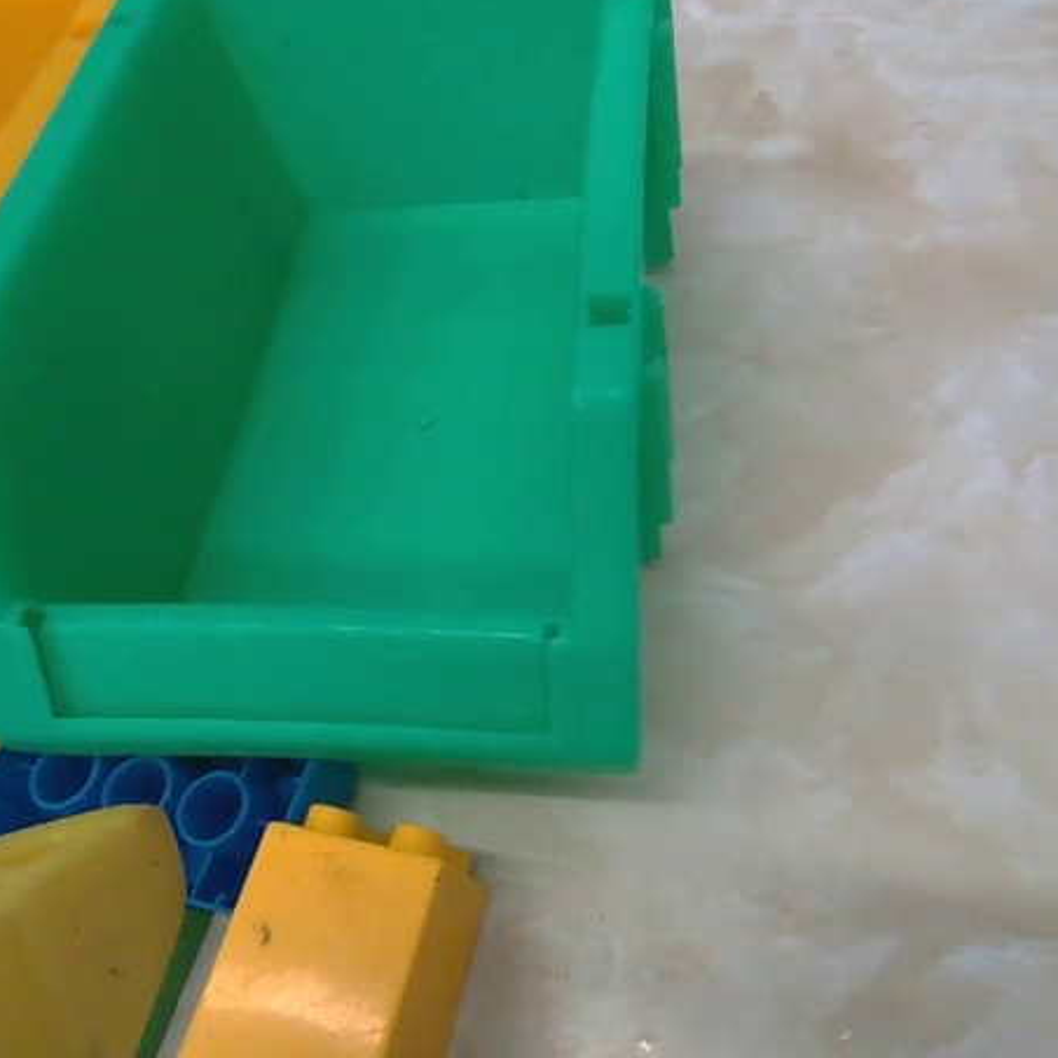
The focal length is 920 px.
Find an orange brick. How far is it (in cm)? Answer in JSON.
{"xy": [335, 953], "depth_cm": 14.3}
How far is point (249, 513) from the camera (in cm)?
22.4
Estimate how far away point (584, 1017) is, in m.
0.162
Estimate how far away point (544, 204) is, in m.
0.268
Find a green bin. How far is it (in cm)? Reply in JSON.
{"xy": [19, 403], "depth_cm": 16.3}
